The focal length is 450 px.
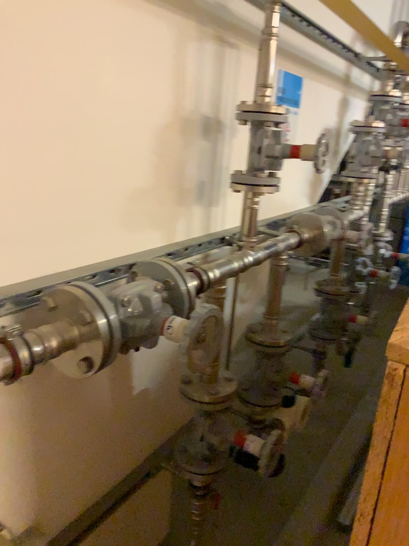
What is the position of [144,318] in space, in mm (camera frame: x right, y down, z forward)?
(-108, 93, 831)

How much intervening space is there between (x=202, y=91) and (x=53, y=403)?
35.3 inches

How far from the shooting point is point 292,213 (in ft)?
5.99

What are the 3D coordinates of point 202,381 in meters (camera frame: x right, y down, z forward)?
(0.00, 0.32, 1.25)

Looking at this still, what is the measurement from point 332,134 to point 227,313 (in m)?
1.20

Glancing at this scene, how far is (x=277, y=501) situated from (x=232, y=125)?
161 cm

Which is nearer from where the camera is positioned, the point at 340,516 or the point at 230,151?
the point at 230,151

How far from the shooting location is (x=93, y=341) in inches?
29.9

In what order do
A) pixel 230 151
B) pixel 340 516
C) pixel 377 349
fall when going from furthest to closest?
pixel 377 349, pixel 340 516, pixel 230 151

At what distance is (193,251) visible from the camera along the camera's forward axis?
121 cm

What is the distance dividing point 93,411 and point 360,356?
2648 mm

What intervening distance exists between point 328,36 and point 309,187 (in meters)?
0.62

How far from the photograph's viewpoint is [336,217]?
71.3 inches

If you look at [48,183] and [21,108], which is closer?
[21,108]

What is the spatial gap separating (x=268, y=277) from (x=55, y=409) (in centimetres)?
103

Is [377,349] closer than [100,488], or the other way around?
[100,488]

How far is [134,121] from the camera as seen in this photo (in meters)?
1.07

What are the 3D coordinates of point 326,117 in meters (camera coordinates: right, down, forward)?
(0.56, -0.69, 2.10)

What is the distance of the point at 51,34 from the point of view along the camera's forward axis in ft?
2.75

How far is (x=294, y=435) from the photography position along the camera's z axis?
2.47 metres

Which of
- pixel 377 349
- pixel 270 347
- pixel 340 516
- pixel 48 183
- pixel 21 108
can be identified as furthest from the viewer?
pixel 377 349

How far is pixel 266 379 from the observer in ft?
5.40

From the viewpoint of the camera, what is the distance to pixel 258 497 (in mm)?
2033
